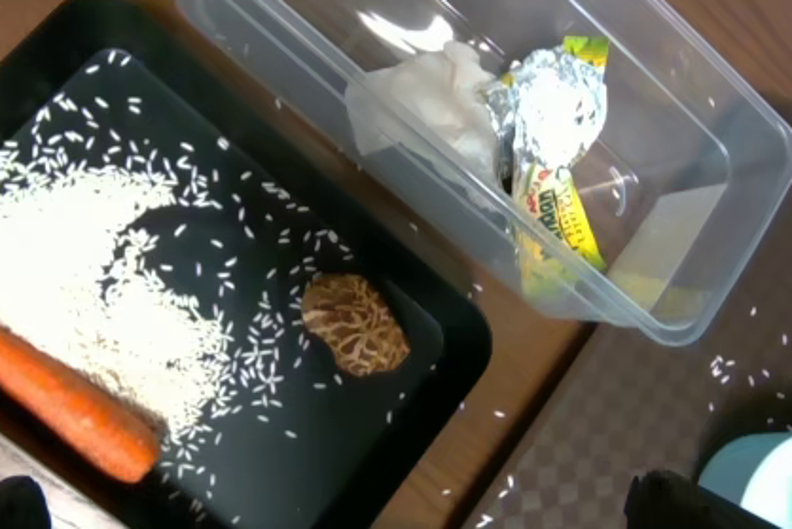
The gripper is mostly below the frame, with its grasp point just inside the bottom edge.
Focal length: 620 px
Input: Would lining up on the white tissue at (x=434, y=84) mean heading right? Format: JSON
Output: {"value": true}
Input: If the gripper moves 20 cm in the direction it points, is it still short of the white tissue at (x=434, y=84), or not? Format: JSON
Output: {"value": true}
